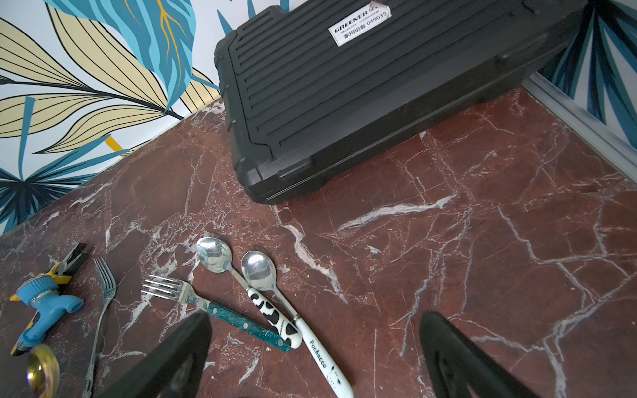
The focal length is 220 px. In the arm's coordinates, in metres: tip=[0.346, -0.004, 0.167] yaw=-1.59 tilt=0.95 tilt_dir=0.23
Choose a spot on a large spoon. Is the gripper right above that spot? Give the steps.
Large spoon: at (213, 250)
Going straight down, the gripper lands at: (364, 315)
Gap right in the image ≈ -0.180 m
Gap up in the image ≈ 0.068 m
Image right, in the arm's axes = (cos(yaw), sin(yaw)) = (cos(-1.59), sin(-1.59)) = (-0.019, -1.000)
Image up, in the arm's axes = (-sin(yaw), cos(yaw)) = (1.000, -0.019)
Move = gap right × image right + gap up × image up = -0.180 × (-0.019, -1.000) + 0.068 × (1.000, -0.019) = (0.071, 0.179) m
Goal = tip + move = (0.346, -0.004) + (0.071, 0.179) = (0.417, 0.175) m
Length of the move = √(0.071² + 0.179²) = 0.193 m
Lined up (within 0.02 m)? 0.193 ≥ 0.02, so no
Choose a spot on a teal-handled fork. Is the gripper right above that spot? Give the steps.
Teal-handled fork: at (167, 288)
Going straight down, the gripper lands at: (364, 315)
Gap right in the image ≈ -0.275 m
Gap up in the image ≈ 0.030 m
Image right, in the arm's axes = (cos(yaw), sin(yaw)) = (cos(-1.59), sin(-1.59)) = (-0.019, -1.000)
Image up, in the arm's axes = (-sin(yaw), cos(yaw)) = (1.000, -0.019)
Move = gap right × image right + gap up × image up = -0.275 × (-0.019, -1.000) + 0.030 × (1.000, -0.019) = (0.035, 0.274) m
Goal = tip + move = (0.346, -0.004) + (0.035, 0.274) = (0.381, 0.270) m
Length of the move = √(0.035² + 0.274²) = 0.276 m
Lined up (within 0.02 m)? 0.276 ≥ 0.02, so no
